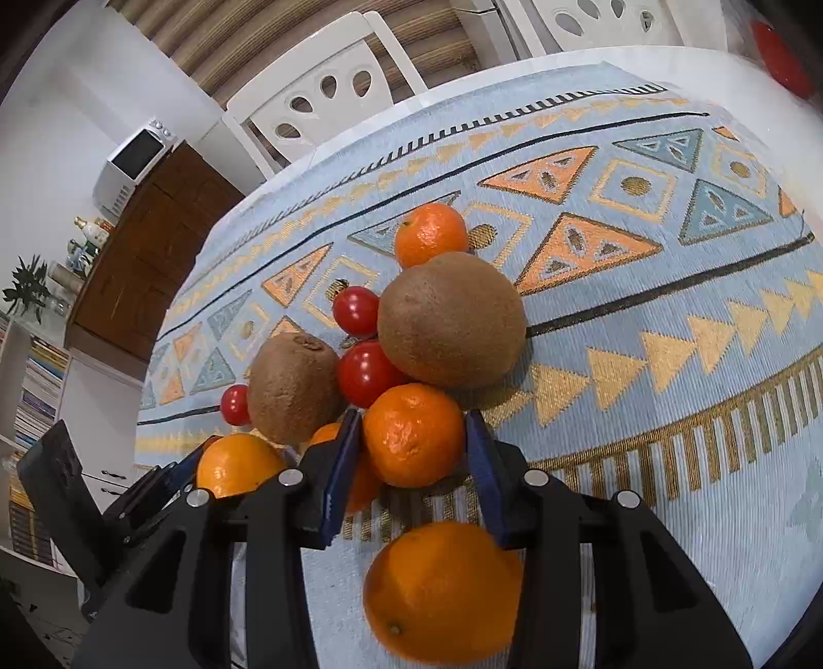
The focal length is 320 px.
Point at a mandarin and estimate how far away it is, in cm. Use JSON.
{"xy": [414, 435], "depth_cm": 10.8}
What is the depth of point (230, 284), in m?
0.297
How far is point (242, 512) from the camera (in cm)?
6.6
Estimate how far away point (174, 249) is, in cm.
107.6
